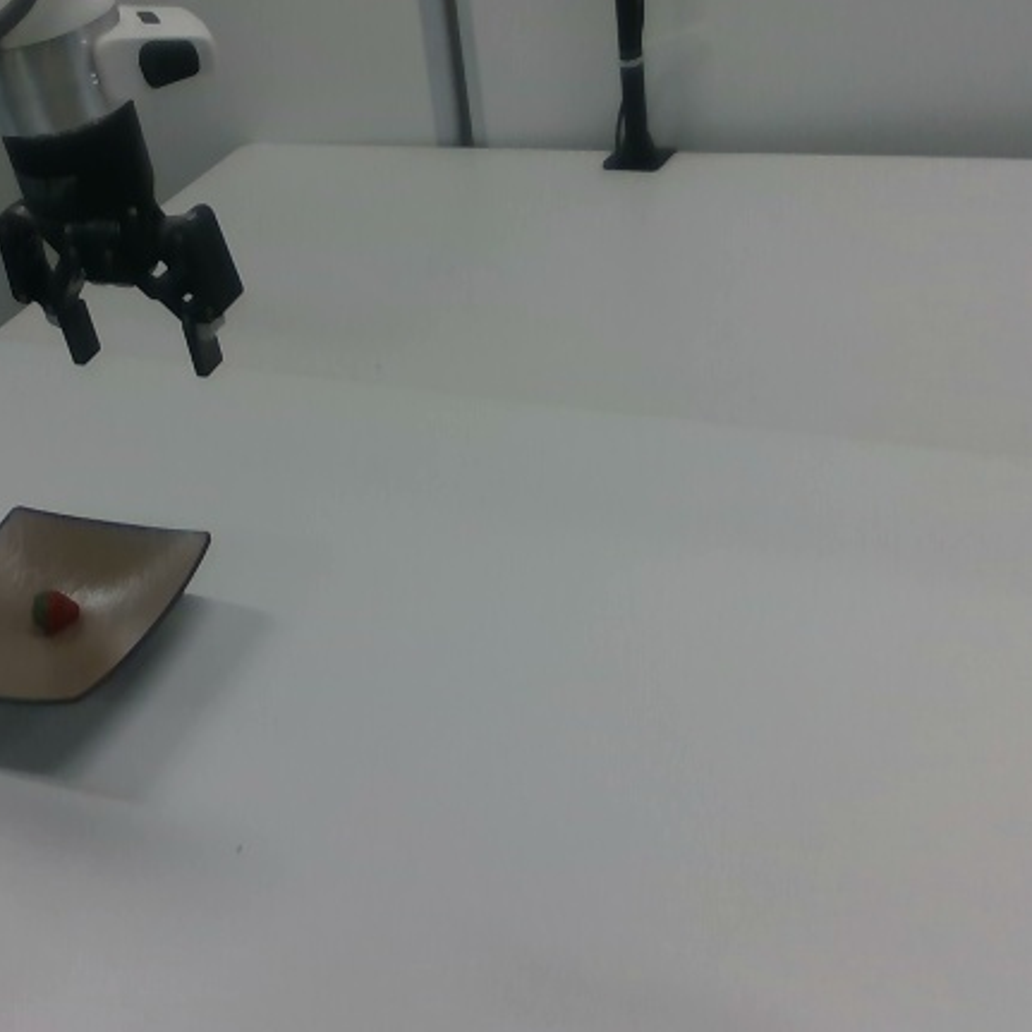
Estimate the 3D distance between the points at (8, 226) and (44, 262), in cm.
4.1
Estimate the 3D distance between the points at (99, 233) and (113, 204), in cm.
3.6
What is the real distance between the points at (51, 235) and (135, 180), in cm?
7.5
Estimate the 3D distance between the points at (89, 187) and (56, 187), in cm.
1.8
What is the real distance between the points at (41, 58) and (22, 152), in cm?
6.1
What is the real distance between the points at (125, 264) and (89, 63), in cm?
12.0
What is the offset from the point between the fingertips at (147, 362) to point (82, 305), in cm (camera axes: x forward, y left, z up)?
0.7, 4.1, 3.6
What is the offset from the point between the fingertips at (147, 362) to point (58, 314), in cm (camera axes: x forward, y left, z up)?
-0.1, 5.5, 3.0
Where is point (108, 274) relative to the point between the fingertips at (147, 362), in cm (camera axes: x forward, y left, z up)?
-4.7, 1.6, 4.9
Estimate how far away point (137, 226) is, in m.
0.819
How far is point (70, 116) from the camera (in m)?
0.765
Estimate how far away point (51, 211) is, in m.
0.804
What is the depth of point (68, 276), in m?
0.859
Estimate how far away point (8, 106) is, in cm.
76.3
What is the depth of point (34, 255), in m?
0.885
